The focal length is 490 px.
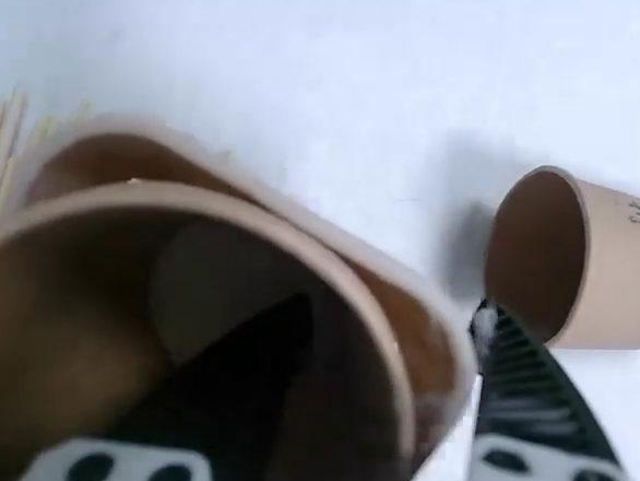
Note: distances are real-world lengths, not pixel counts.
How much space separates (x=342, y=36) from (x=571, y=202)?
0.127 metres

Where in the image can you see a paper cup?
(117,300)

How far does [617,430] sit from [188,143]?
247 mm

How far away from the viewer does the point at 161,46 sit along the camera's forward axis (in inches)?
9.09

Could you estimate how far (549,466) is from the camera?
77 millimetres

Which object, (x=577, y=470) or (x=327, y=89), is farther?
(x=327, y=89)

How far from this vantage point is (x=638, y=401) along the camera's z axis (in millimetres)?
245

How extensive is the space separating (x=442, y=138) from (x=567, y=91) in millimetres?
63

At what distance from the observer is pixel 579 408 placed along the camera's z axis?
0.091m

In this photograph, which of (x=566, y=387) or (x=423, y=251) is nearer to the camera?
(x=566, y=387)

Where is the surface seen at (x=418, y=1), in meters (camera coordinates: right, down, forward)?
(0.047, -0.112, 0.232)

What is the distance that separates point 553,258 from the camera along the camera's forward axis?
22.8 cm

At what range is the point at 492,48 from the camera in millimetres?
233

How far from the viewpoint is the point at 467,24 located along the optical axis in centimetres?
23.3

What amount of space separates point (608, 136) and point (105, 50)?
9.51 inches

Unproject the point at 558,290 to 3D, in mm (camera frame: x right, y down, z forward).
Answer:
(108, 22, 227)

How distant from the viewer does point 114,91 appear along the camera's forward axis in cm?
23.2
